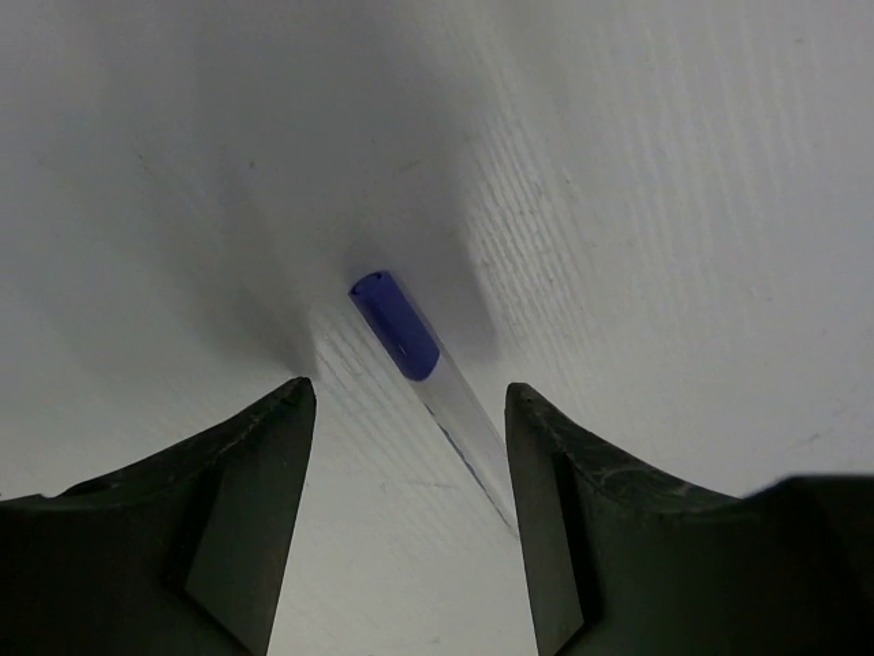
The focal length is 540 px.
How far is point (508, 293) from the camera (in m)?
0.15
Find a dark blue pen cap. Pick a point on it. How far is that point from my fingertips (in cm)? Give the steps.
Where the fingertips would meet: pixel (407, 393), depth ≈ 14.9 cm
Dark blue pen cap: pixel (392, 320), depth ≈ 14.2 cm
Ahead = object depth - fingertip depth = 14.2 - 14.9 = -0.7 cm
Right of the fingertips ≈ -0.4 cm
Down from the fingertips ≈ -2.0 cm
Distance = √(ahead² + right² + down²) = √((-0.7)² + (-0.4)² + (-2.0)²) = 2.2 cm
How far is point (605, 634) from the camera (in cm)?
7.2
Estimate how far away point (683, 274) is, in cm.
15.2
